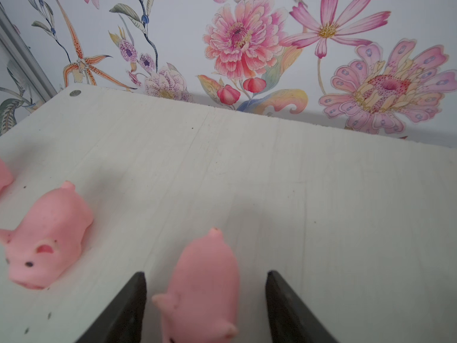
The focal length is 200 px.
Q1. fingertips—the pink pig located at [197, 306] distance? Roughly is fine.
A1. approximately 2 cm

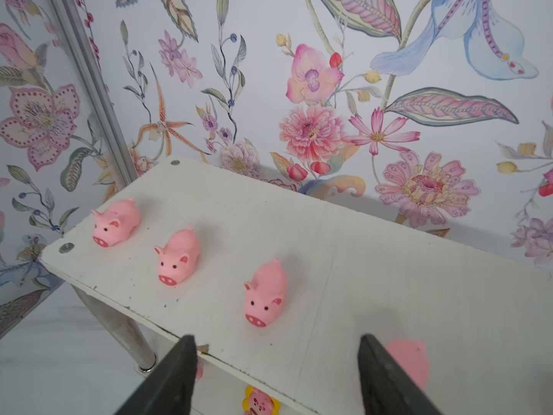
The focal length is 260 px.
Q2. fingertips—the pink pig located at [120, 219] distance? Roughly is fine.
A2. approximately 22 cm

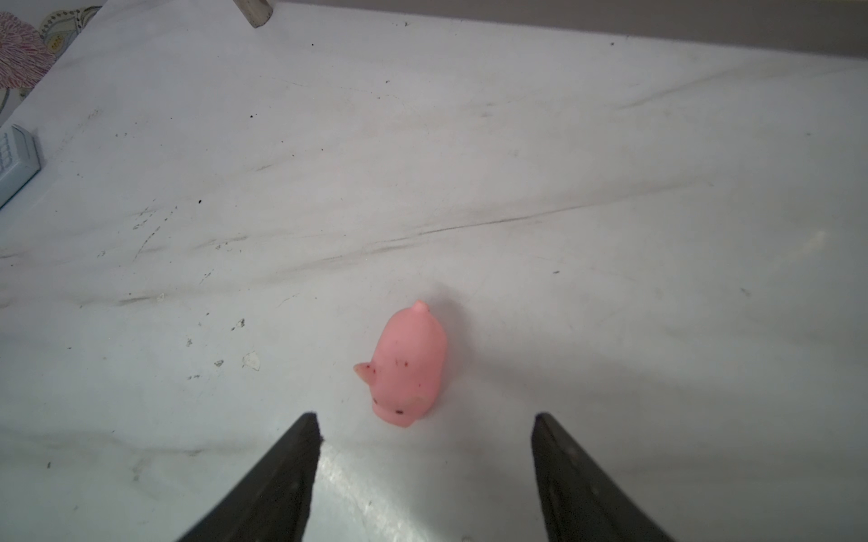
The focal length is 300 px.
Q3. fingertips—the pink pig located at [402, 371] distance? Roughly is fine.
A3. approximately 3 cm

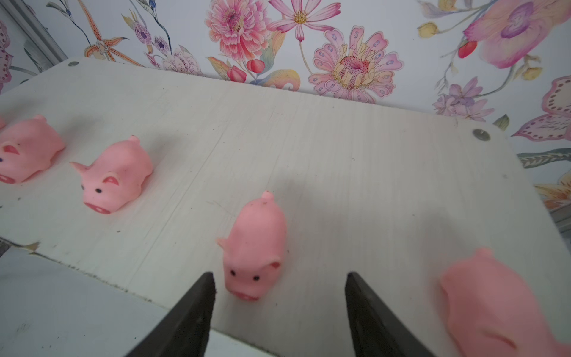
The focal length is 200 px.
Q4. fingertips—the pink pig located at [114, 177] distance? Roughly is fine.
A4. approximately 11 cm

